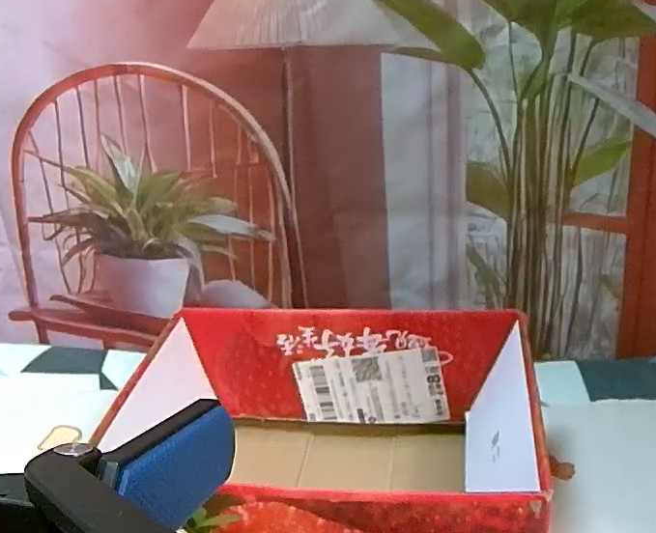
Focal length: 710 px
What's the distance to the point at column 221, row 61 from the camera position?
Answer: Around 79.0 cm.
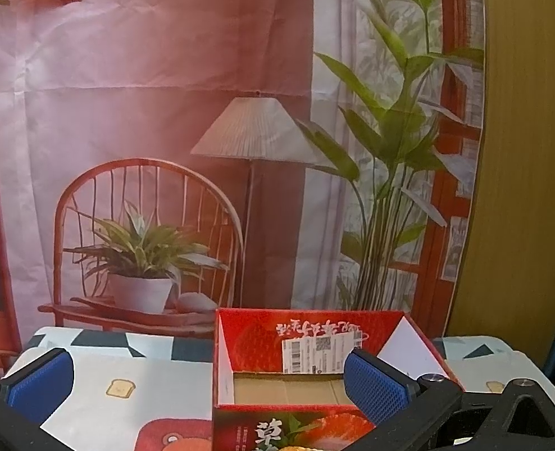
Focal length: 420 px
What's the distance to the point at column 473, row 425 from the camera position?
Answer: Around 8.6 cm.
